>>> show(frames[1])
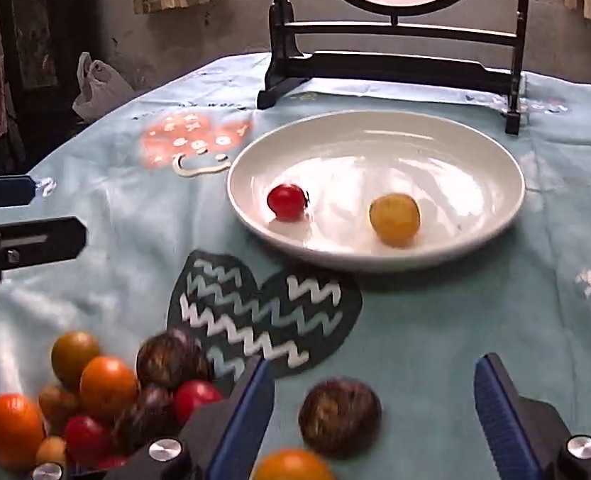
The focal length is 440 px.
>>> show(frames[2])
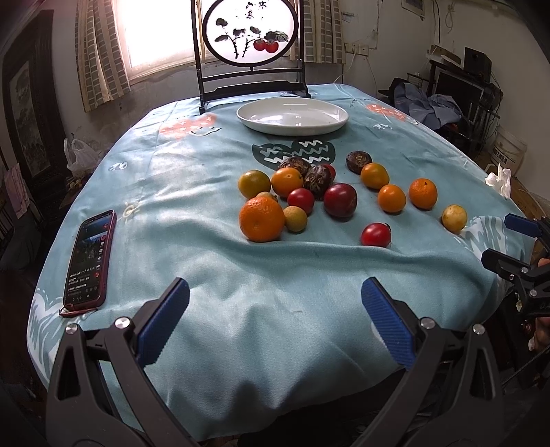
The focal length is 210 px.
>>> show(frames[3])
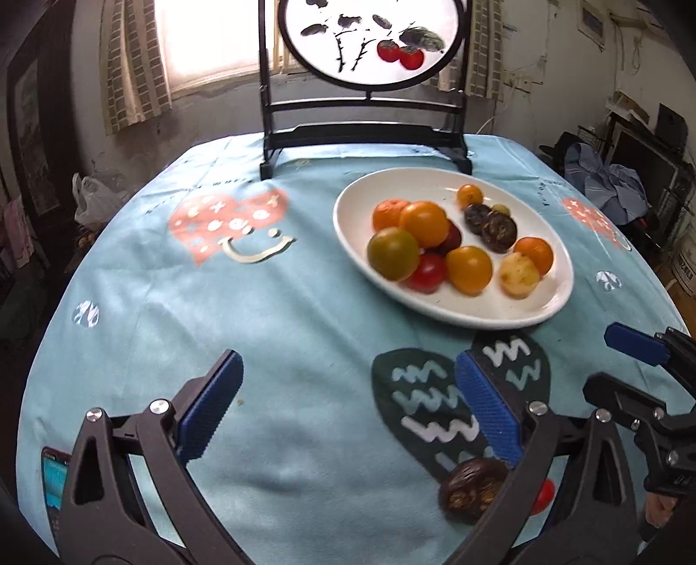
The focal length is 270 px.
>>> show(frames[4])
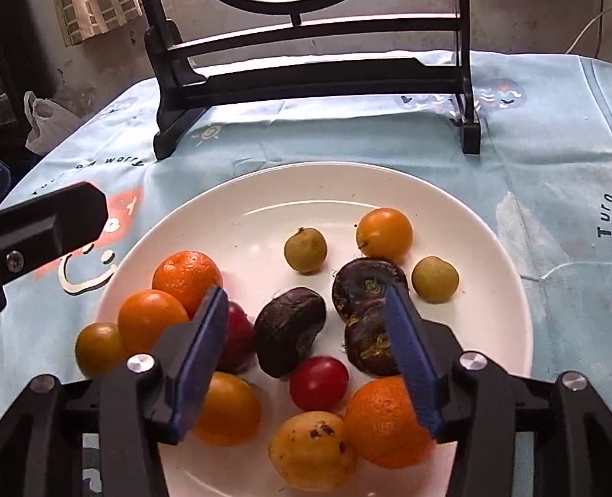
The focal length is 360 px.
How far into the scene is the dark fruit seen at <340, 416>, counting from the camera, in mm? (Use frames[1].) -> 201 mm.
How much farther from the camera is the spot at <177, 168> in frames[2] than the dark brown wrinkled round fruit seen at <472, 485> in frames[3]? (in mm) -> 233 mm.
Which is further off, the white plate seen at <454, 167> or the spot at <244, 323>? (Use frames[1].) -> The white plate seen at <454, 167>.
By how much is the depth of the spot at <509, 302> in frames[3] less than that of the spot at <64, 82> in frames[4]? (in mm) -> 982 mm.
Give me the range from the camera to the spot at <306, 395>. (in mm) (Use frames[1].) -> 238 mm.
